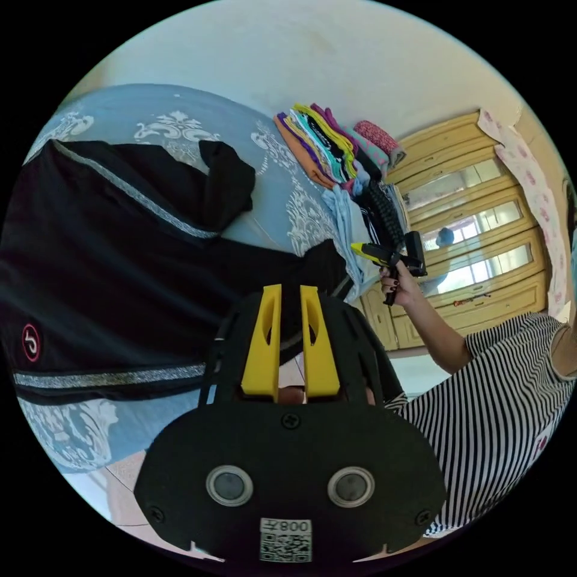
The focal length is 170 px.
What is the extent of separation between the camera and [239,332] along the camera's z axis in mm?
84

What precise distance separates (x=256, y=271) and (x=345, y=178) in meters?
0.745

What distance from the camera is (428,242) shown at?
99.1 centimetres

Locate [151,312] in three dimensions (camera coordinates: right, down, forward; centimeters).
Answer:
(-16.4, 2.1, 15.9)

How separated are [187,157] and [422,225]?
1434mm

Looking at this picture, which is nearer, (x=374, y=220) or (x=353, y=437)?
(x=353, y=437)

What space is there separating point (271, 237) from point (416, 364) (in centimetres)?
159.6

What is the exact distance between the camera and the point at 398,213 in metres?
0.704

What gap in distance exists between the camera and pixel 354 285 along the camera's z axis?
0.535m

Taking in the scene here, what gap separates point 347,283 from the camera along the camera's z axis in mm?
489

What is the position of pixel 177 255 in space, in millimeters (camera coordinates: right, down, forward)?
(-154, -52, 197)

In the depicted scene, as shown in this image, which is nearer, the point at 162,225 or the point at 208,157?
the point at 162,225

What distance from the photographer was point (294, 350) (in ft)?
0.950

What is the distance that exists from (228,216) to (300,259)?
17.8 cm

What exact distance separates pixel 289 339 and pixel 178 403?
19.0 centimetres

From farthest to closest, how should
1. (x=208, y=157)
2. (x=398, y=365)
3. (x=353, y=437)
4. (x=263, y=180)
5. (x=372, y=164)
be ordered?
1. (x=398, y=365)
2. (x=372, y=164)
3. (x=263, y=180)
4. (x=208, y=157)
5. (x=353, y=437)

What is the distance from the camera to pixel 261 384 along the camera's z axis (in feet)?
0.207

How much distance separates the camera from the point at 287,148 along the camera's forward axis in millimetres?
524

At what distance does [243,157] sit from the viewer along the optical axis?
0.338 metres

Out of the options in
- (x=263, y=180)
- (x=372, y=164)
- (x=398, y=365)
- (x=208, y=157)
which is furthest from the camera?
(x=398, y=365)

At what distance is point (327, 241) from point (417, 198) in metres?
1.106

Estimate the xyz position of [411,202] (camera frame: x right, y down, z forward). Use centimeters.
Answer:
(91.3, -69.2, 97.0)
